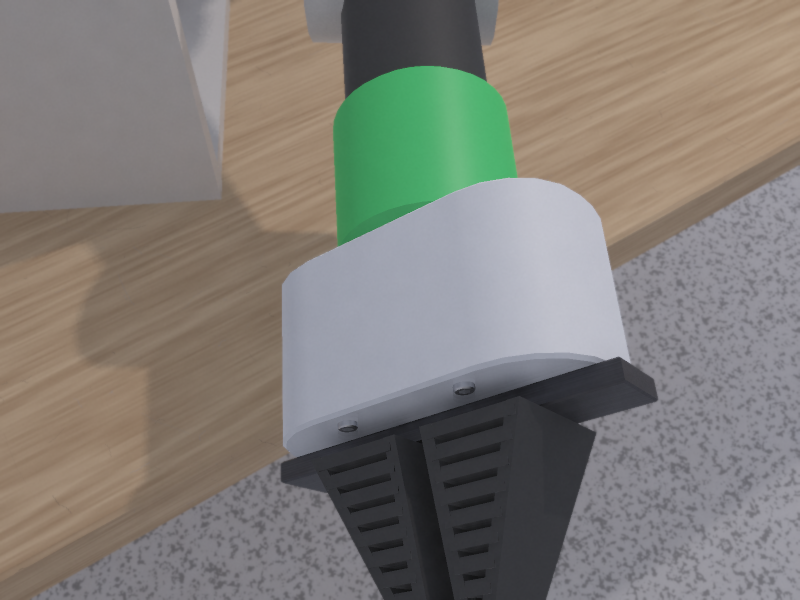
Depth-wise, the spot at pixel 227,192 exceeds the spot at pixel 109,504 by nine centimetres.
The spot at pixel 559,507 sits nineteen centimetres from the camera.
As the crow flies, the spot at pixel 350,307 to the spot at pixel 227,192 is twenty-two centimetres.
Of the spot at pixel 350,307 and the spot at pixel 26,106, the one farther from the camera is the spot at pixel 26,106.
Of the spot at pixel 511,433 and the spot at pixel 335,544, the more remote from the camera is the spot at pixel 335,544.
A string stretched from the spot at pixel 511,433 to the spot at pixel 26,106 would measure twenty-seven centimetres.
